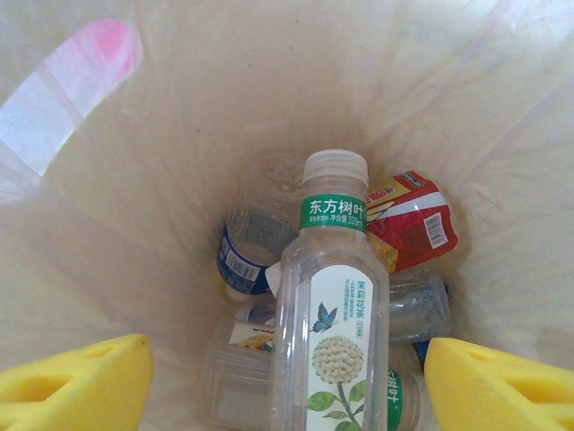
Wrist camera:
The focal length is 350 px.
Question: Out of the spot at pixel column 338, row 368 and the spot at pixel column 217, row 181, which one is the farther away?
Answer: Depth comparison of the spot at pixel column 338, row 368 and the spot at pixel column 217, row 181: the farther is the spot at pixel column 217, row 181.

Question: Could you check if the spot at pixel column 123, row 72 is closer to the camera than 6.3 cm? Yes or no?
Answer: No

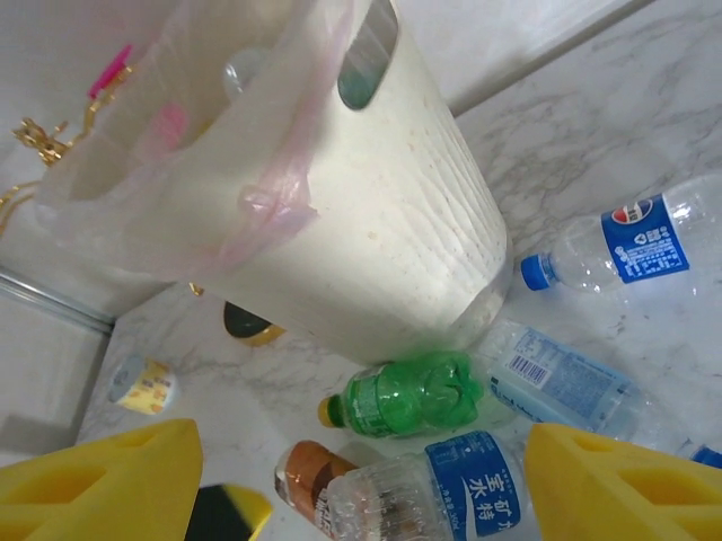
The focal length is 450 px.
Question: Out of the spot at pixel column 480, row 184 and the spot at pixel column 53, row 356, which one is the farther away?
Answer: Depth comparison of the spot at pixel column 480, row 184 and the spot at pixel column 53, row 356: the farther is the spot at pixel column 53, row 356.

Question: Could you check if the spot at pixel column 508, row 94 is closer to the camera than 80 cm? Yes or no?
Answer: Yes

